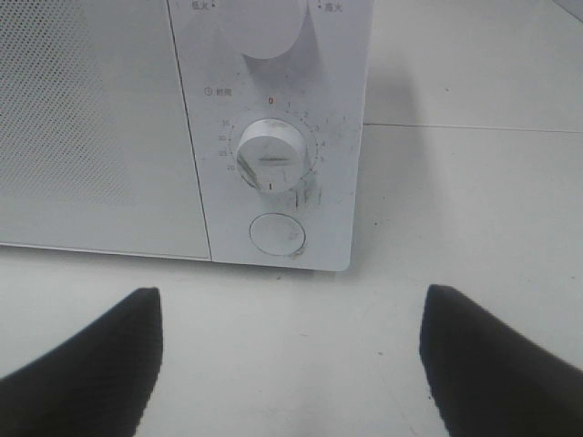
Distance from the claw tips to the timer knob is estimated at 12.4 centimetres.
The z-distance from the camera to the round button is 28.3 centimetres.
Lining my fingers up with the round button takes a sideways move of 0.7 centimetres left.
